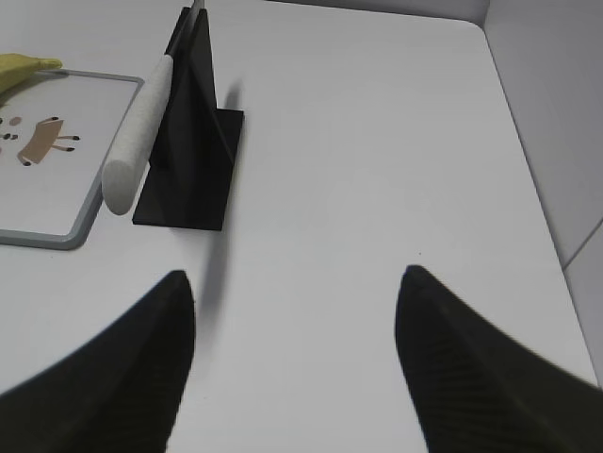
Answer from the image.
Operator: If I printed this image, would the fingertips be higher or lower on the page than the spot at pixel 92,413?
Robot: Higher.
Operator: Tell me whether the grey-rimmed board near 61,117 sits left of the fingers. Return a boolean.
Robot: True
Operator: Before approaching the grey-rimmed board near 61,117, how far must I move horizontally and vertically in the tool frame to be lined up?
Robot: Left 23.0 centimeters and down 3.7 centimeters.
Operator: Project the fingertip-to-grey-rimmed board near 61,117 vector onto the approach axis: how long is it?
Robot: Approx. 36.9 centimeters.
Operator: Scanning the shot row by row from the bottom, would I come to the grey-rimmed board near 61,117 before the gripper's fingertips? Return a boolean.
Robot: False.
